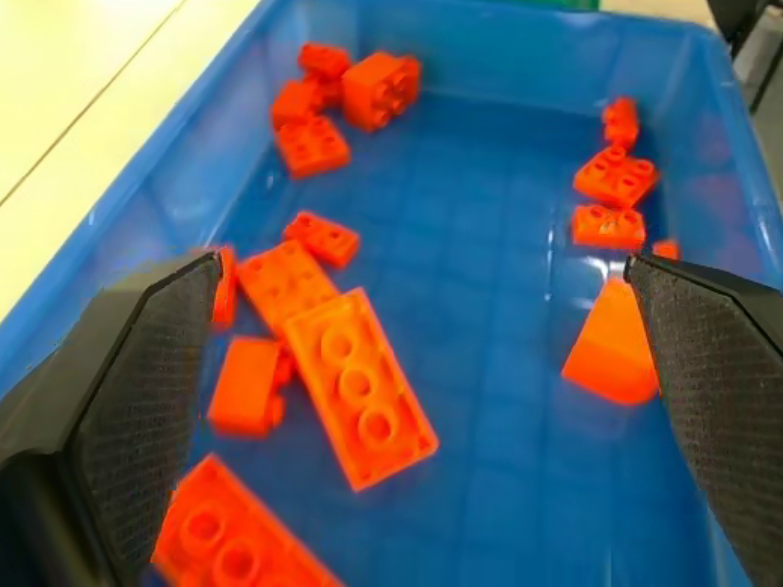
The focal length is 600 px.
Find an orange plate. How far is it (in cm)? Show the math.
Pixel: (377, 427)
Edge pixels: (317, 307), (399, 472)
Apparent size = √((399 − 317)² + (472 − 307)²) = 184 px
True size ≈ 6.1 cm
Distance from the camera = focal length × true size ÷ apparent size = 600 × 6.1 ÷ 184 = 19.9 cm
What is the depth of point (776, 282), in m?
0.185
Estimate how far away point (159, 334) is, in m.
0.075
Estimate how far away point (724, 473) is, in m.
0.074
